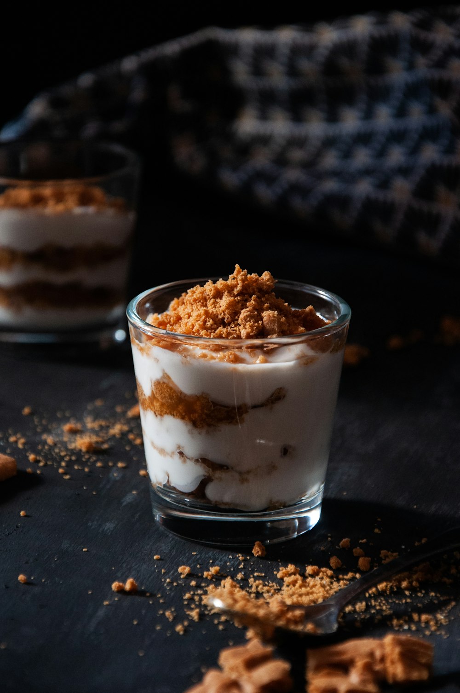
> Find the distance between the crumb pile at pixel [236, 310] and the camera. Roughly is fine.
17 inches
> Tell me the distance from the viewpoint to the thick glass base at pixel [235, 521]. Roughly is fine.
17 inches
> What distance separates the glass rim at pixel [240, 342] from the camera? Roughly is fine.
16 inches
